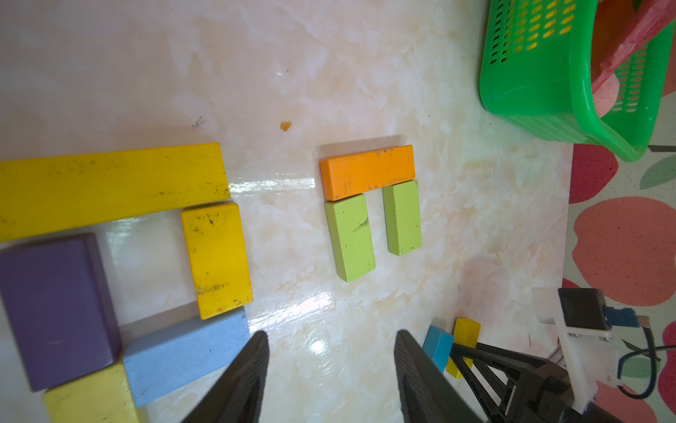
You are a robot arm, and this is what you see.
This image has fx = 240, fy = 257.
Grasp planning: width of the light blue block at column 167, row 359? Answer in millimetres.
Approximately 31mm.
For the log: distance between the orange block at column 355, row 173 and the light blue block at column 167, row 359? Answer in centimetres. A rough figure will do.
Around 15cm.
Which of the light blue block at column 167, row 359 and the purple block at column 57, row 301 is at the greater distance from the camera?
The light blue block is the more distant one.
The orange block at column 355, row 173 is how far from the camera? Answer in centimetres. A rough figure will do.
I'd say 18cm.
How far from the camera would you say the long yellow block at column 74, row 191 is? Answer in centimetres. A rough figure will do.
About 10cm from the camera.
